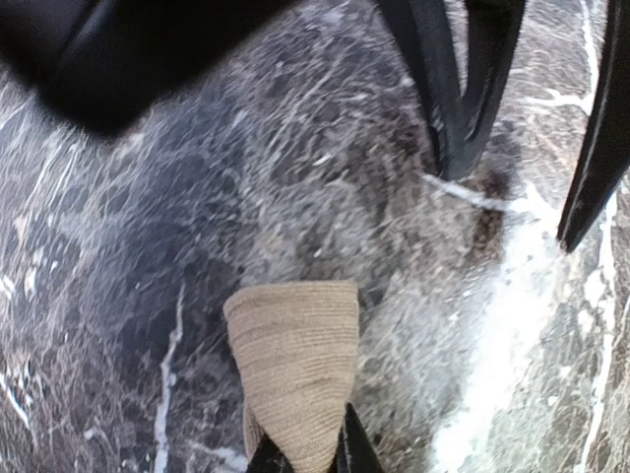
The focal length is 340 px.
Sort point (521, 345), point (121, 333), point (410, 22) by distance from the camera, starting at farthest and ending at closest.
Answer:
point (121, 333) → point (521, 345) → point (410, 22)

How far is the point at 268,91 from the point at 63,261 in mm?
124

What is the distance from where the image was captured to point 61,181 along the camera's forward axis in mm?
143

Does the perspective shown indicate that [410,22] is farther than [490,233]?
No

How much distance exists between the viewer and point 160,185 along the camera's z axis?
0.131m

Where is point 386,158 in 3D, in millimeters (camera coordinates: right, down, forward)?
(29, -29, 119)

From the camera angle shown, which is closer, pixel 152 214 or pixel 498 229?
pixel 498 229

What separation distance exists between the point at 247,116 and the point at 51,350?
0.143m

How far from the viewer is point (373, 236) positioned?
0.114m

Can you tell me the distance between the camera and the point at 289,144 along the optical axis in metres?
0.126

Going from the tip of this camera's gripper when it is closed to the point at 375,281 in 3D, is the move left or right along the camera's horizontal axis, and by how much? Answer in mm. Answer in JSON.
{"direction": "right", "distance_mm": 21}

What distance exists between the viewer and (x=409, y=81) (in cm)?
12.5

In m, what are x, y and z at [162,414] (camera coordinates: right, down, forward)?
(-0.056, 0.069, 0.111)

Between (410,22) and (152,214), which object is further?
(152,214)

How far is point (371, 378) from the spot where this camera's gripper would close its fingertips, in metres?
0.024

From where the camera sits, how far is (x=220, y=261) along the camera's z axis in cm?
12.0

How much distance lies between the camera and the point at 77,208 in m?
0.137

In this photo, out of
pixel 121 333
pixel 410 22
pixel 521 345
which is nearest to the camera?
pixel 410 22

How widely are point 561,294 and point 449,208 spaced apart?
0.180 ft

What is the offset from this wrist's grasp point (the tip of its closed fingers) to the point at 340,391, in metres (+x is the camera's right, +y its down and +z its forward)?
(0.006, -0.012, -0.010)

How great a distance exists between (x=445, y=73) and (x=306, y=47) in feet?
0.275

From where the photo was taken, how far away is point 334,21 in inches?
5.42

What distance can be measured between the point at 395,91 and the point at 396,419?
0.401 feet

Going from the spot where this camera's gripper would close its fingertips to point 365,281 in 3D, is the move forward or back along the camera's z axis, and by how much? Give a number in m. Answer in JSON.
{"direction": "forward", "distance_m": 0.021}

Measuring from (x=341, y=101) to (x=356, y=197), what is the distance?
41mm

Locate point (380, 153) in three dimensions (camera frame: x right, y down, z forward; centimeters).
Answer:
(2.7, -3.1, 12.0)

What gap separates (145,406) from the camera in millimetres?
113
